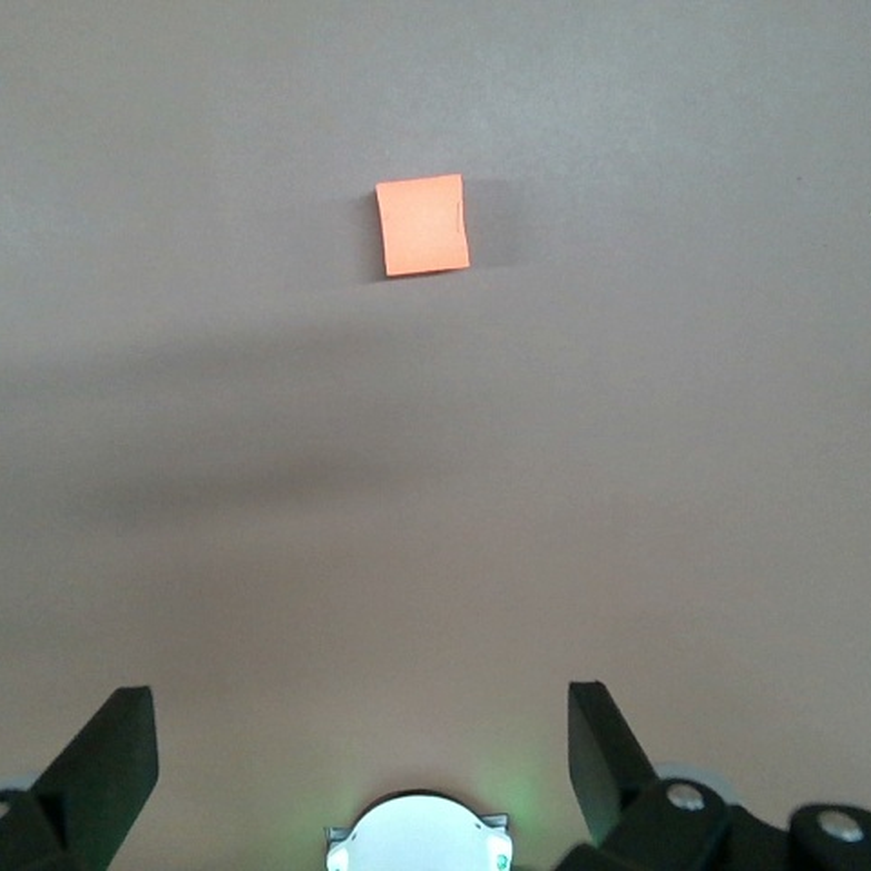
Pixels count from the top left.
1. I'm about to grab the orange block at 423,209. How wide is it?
0.059 m
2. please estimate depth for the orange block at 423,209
0.512 m
